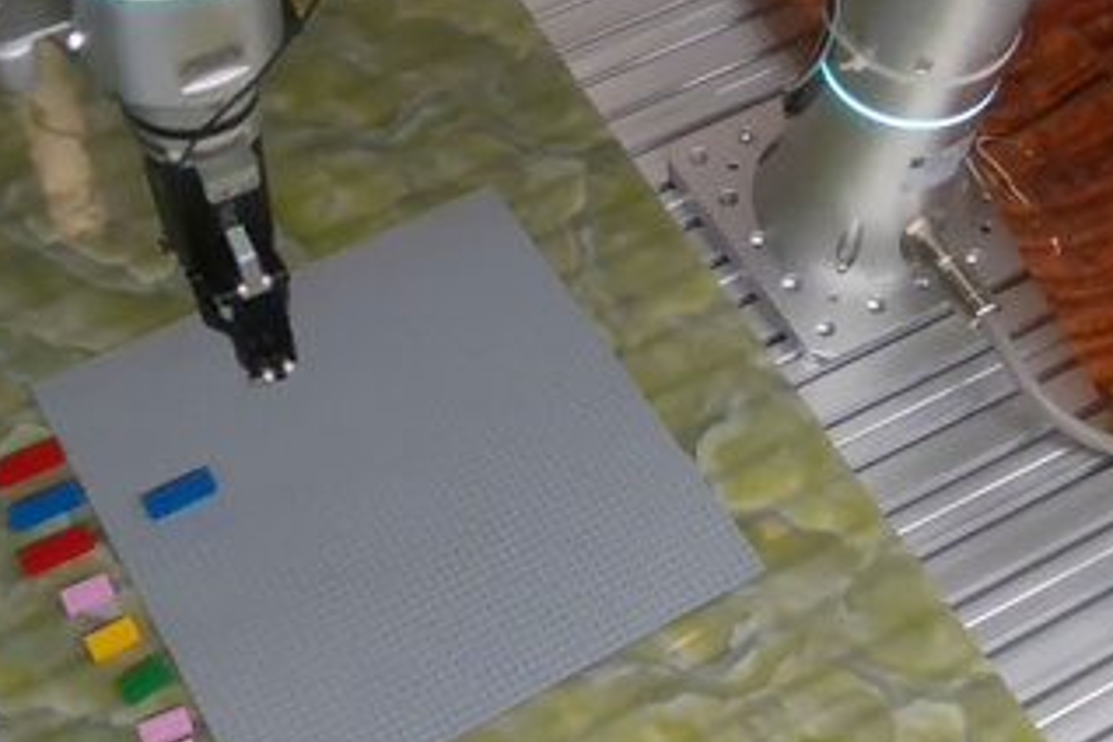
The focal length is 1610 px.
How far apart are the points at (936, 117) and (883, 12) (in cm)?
9.4
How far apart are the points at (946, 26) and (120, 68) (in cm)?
53.4
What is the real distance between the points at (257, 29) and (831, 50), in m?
0.495
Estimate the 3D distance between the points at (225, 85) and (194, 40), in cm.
3.5
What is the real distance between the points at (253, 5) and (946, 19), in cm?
48.1
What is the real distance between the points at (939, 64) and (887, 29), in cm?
4.1
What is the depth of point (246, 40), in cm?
72.7
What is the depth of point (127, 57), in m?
0.716
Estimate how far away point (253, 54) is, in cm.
73.8
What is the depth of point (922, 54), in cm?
102.6
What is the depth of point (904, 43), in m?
1.024
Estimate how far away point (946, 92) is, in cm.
105.5
